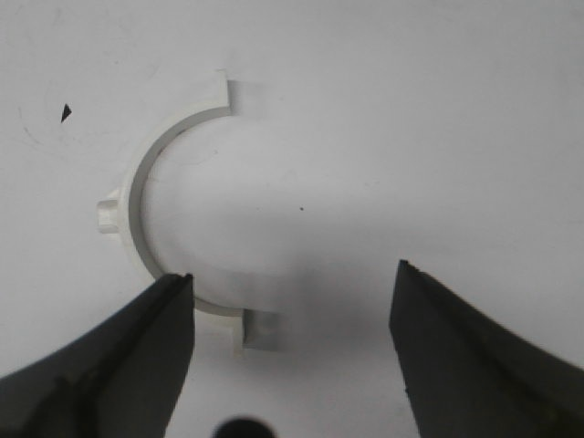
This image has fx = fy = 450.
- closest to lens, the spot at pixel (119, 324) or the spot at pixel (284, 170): spot at pixel (119, 324)
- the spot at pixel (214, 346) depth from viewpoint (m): 0.248
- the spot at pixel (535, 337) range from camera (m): 0.256
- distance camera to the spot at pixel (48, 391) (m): 0.064
